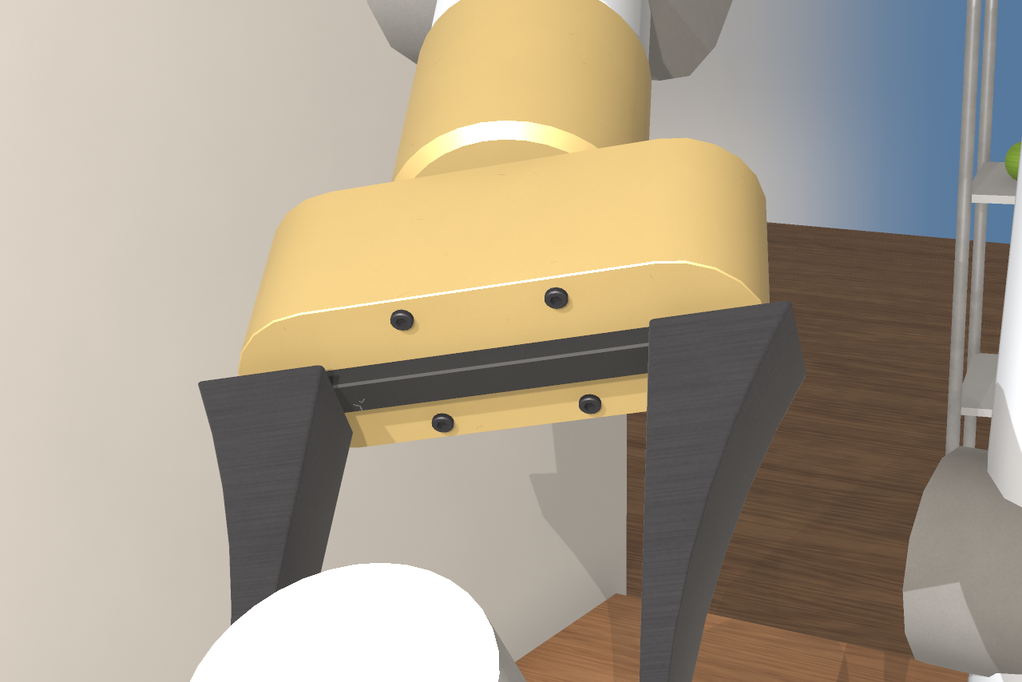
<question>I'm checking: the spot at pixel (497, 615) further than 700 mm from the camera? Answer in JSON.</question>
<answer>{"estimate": true}</answer>
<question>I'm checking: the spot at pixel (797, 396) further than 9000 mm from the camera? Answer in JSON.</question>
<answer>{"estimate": false}</answer>
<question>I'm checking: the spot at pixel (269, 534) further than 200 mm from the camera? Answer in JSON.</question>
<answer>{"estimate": true}</answer>
